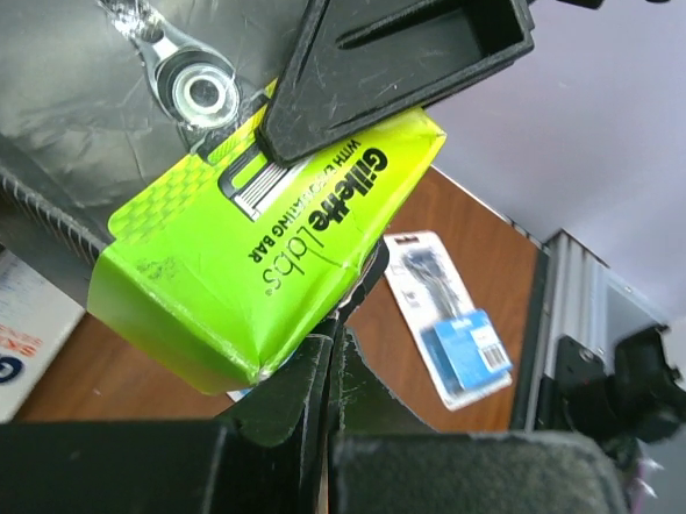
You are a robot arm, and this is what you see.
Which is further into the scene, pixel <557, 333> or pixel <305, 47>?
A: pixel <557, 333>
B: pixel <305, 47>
A
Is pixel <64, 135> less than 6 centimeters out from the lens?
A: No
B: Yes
A
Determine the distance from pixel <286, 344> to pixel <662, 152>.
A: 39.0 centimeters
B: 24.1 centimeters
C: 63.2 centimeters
C
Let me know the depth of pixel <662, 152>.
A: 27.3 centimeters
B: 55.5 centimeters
B
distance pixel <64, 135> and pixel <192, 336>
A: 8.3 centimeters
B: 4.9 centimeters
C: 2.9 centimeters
B
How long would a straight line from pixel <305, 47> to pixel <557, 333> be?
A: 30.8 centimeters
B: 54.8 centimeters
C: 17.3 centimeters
B
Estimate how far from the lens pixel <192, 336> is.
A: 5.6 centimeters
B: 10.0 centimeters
B
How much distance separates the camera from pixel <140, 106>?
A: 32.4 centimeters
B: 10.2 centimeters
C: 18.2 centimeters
B
